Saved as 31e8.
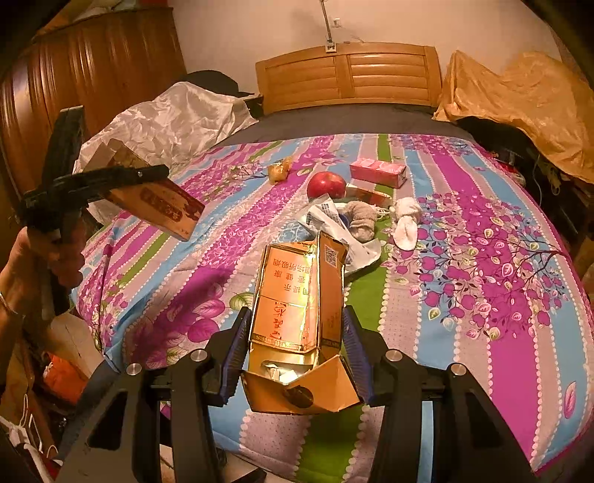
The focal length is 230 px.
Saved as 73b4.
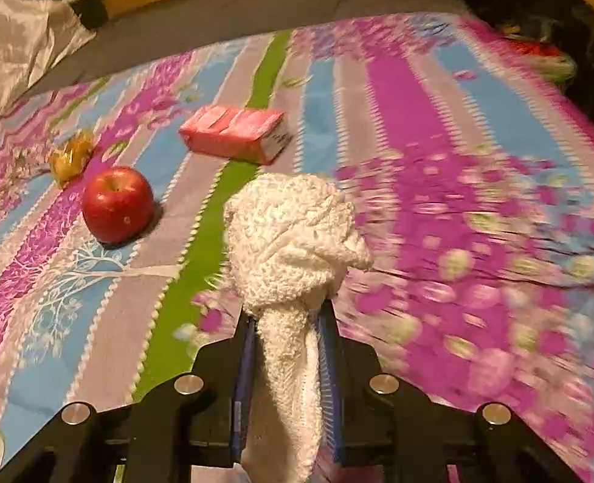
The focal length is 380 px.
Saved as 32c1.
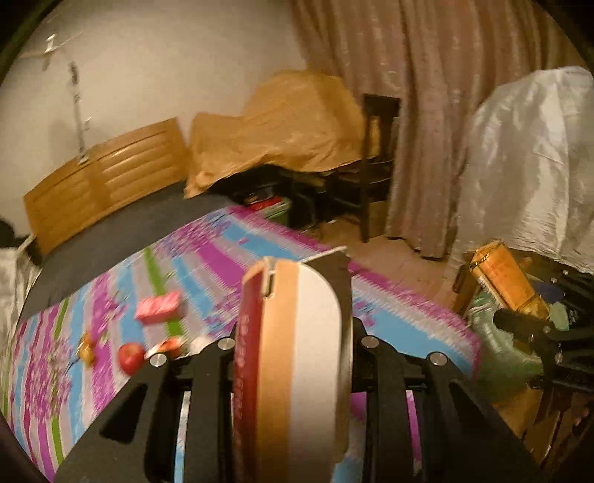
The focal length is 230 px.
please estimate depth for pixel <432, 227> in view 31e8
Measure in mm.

322

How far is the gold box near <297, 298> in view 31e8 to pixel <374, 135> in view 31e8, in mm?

905

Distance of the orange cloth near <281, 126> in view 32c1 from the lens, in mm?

1441

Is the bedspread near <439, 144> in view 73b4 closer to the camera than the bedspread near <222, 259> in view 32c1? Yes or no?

Yes.

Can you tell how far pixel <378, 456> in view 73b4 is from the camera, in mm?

67

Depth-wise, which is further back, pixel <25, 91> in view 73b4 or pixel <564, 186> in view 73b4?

pixel <25, 91> in view 73b4

